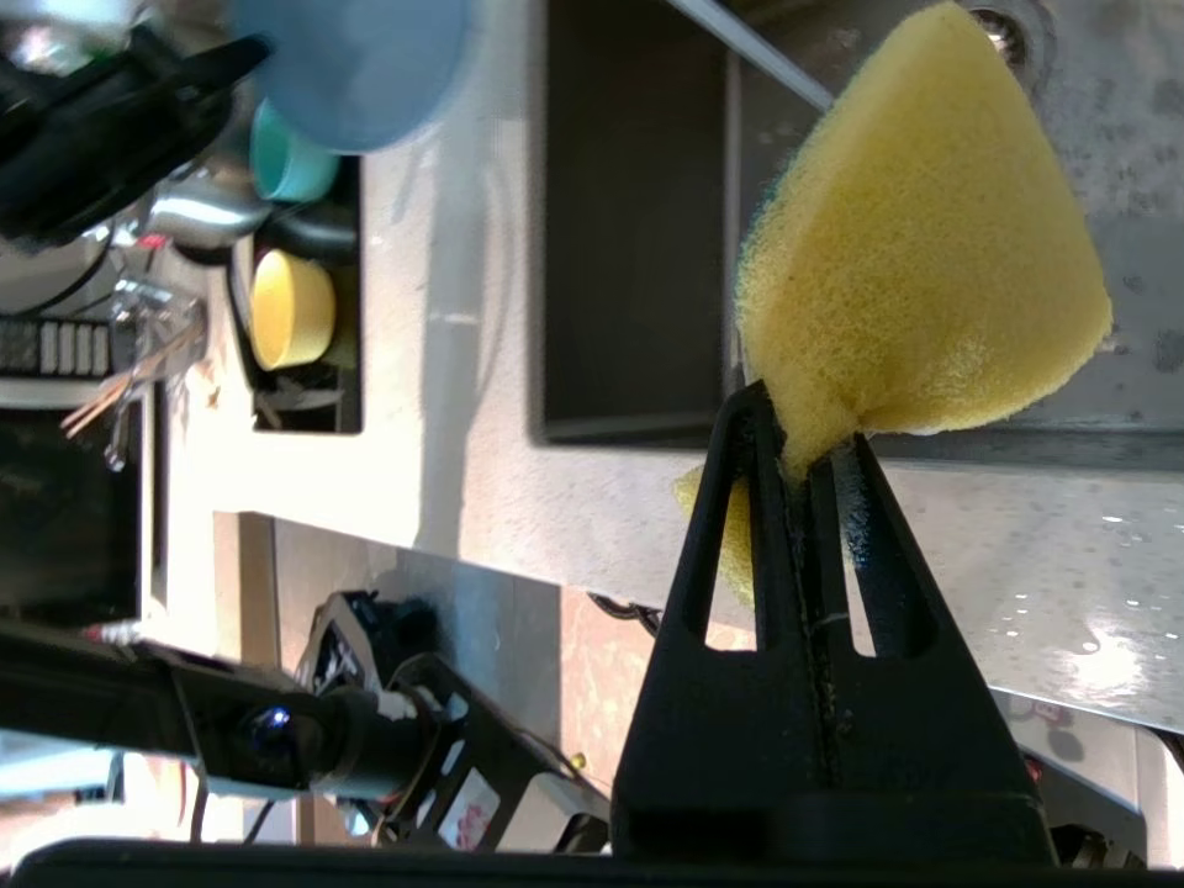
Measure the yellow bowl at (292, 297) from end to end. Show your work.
True span ≈ 11.6 cm
Edge pixels: (292, 257), (292, 365)
Span in the image = 365 - 257 = 108 px
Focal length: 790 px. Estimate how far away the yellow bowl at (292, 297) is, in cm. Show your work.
Distance from the camera = focal length × true span / span in the image = 790 × 11.6 / 108 = 84.9 cm
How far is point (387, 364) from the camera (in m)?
0.782
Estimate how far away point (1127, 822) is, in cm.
87.9
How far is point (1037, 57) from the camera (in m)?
0.578
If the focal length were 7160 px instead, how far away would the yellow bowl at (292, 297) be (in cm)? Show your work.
Distance from the camera = focal length × true span / span in the image = 7160 × 11.6 / 108 = 769.0 cm
